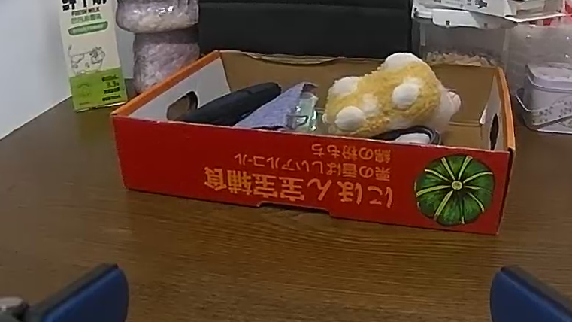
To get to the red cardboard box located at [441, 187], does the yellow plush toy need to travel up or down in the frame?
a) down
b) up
a)
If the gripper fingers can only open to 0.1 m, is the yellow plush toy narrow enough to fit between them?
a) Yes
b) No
a)
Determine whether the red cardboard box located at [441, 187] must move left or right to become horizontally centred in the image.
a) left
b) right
a)
